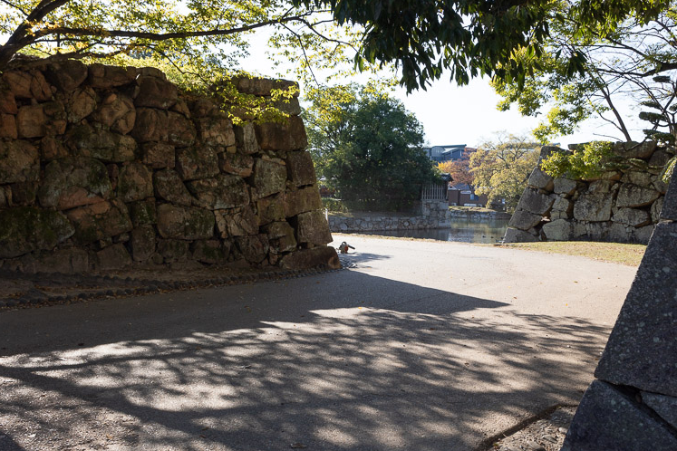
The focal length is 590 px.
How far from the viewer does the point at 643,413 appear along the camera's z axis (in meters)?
2.73

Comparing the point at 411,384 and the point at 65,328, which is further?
the point at 65,328

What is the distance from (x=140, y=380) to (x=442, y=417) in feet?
7.32

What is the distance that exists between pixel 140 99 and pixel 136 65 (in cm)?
121

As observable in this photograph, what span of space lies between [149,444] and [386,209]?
2847 cm

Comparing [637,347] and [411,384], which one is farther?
[411,384]

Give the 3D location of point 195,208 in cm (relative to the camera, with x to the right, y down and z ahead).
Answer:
(-255, -29, 1045)

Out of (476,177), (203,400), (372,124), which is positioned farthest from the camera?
(476,177)

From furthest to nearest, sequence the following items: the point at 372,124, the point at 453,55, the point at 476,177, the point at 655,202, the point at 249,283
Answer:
the point at 476,177 → the point at 372,124 → the point at 655,202 → the point at 249,283 → the point at 453,55

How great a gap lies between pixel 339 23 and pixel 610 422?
345cm

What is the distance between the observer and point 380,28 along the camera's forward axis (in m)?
4.88

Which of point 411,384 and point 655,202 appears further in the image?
point 655,202

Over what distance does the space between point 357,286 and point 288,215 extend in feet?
8.88

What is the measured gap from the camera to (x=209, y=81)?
10.2 m

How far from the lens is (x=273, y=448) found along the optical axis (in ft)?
10.6

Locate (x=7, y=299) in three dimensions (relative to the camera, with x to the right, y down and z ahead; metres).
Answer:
(-4.18, 0.93, 7.26)

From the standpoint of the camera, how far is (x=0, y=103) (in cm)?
850

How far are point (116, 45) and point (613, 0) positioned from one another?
7.09 meters

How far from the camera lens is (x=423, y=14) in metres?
4.80

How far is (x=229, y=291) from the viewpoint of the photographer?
908 centimetres

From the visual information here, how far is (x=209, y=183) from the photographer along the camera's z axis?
10.7 metres

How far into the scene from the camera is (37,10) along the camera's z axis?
8027 millimetres

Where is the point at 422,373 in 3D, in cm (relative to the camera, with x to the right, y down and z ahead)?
(68, 120, 479)
